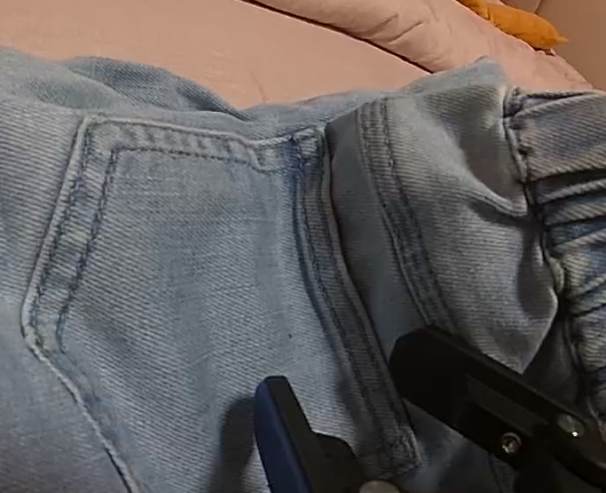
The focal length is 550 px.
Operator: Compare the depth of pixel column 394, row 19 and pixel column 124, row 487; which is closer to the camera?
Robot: pixel column 124, row 487
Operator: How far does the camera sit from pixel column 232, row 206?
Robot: around 5.4 inches
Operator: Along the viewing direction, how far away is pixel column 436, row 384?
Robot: around 5.3 inches
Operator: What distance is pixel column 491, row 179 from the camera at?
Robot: around 5.7 inches
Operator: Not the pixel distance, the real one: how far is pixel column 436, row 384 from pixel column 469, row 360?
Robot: around 0.4 inches
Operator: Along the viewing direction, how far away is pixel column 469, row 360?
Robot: around 5.1 inches
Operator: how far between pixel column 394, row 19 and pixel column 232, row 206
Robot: around 19.1 inches
